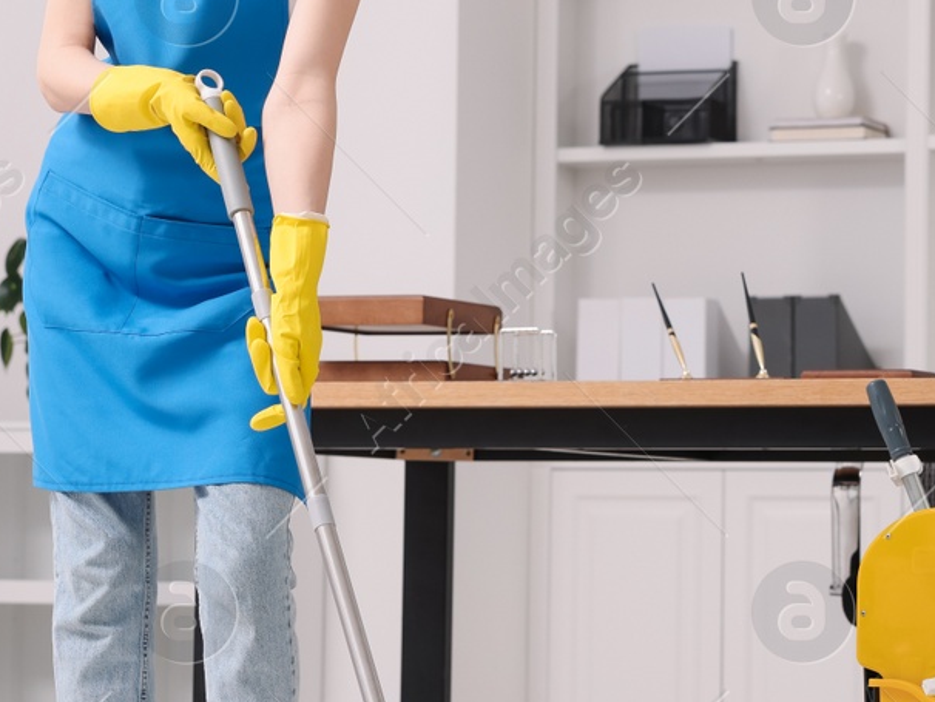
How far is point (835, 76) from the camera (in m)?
5.016
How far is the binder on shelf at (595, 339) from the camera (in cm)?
498.0
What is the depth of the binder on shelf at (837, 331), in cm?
488.3
